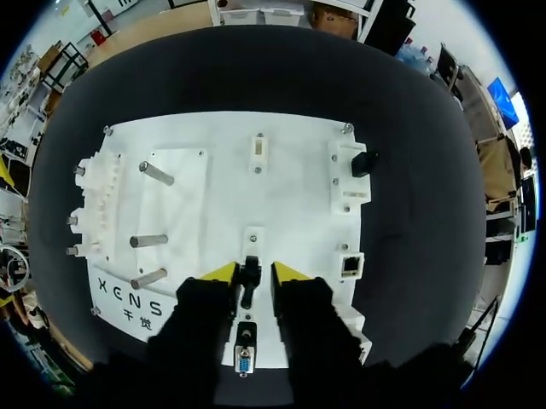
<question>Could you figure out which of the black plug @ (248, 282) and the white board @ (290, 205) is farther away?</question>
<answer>the white board</answer>
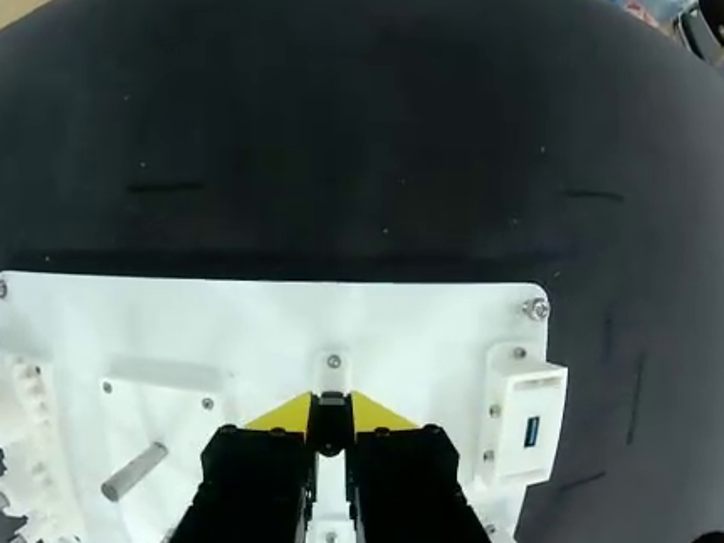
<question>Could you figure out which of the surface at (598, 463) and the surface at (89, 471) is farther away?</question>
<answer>the surface at (598, 463)</answer>
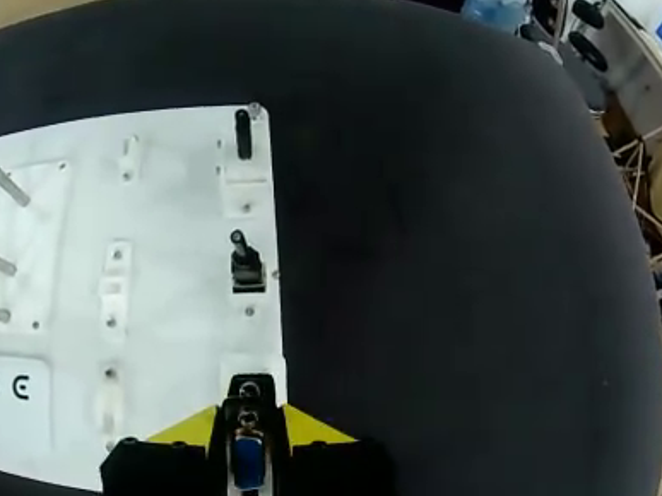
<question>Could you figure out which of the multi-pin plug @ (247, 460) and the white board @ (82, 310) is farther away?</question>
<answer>the white board</answer>
